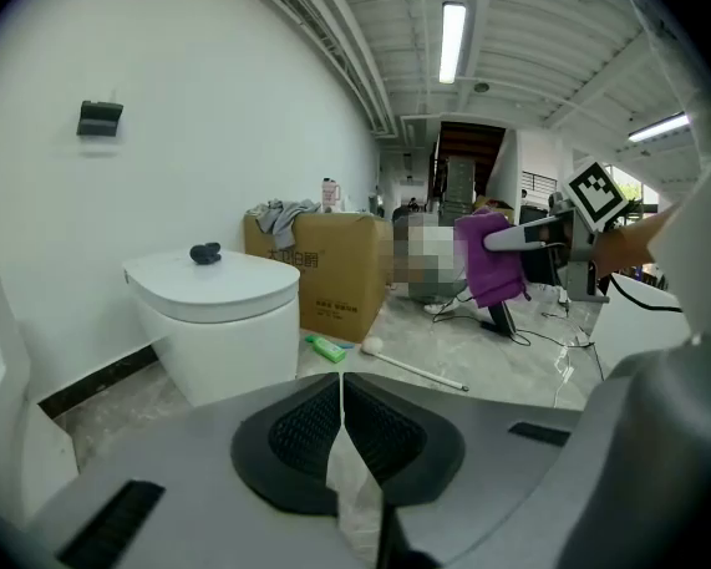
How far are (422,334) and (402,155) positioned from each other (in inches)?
187.72

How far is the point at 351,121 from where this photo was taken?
2.222 meters

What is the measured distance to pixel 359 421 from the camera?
0.090 m

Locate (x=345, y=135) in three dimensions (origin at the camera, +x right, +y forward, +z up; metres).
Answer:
(-0.105, 2.141, 2.021)

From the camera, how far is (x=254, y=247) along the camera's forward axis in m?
1.032

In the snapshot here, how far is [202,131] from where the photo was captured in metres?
0.617

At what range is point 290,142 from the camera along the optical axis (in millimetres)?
1260

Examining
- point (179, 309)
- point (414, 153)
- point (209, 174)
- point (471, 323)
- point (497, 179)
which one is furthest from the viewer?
point (414, 153)

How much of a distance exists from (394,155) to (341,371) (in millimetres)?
5148

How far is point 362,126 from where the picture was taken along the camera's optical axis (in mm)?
2641

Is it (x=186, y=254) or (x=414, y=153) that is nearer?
(x=186, y=254)

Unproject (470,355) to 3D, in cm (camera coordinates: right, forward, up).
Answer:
(61.6, 89.9, -37.8)

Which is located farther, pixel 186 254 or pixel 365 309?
pixel 365 309

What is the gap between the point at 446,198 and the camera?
3017 mm

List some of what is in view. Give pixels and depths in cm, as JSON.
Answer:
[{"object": "thin white stick", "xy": [415, 370], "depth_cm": 78.0}, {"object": "cardboard box", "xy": [329, 268], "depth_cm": 91.3}]

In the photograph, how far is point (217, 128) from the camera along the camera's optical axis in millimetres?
687

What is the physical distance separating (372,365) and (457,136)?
14.221 feet

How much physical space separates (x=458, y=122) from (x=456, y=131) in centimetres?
22.2
